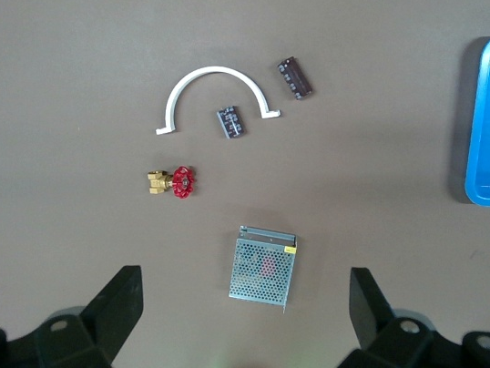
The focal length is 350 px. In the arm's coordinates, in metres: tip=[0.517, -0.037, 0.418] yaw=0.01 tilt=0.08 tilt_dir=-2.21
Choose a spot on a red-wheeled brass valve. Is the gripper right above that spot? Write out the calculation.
Red-wheeled brass valve: pixel (180, 180)
Going straight down, the gripper lands at: (274, 152)
Offset right in the picture ≈ -0.149 m
Offset up in the picture ≈ -0.040 m
Picture right, in the arm's axes = (cos(yaw), sin(yaw)) = (cos(0.01), sin(0.01)) = (1.000, 0.010)
Picture up, in the arm's axes = (-sin(yaw), cos(yaw)) = (-0.010, 1.000)
Move = offset right × picture right + offset up × picture up = -0.149 × (1.000, 0.010) + (-0.040) × (-0.010, 1.000) = (-0.149, -0.041) m
Goal = tip + move = (0.517, -0.037) + (-0.149, -0.041) = (0.368, -0.078) m
Distance to move = √((-0.149)² + (-0.041)²) = 0.155 m
Lined up (within 0.02 m)? 0.155 ≥ 0.02, so no
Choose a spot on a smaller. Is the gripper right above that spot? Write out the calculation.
Smaller: pixel (290, 69)
Going straight down, the gripper lands at: (274, 152)
Offset right in the picture ≈ 0.027 m
Offset up in the picture ≈ 0.131 m
Picture right, in the arm's axes = (cos(yaw), sin(yaw)) = (cos(0.01), sin(0.01)) = (1.000, 0.010)
Picture up, in the arm's axes = (-sin(yaw), cos(yaw)) = (-0.010, 1.000)
Move = offset right × picture right + offset up × picture up = 0.027 × (1.000, 0.010) + 0.131 × (-0.010, 1.000) = (0.026, 0.131) m
Goal = tip + move = (0.517, -0.037) + (0.026, 0.131) = (0.543, 0.094) m
Distance to move = √(0.026² + 0.131²) = 0.134 m
Lined up (within 0.02 m)? 0.134 ≥ 0.02, so no
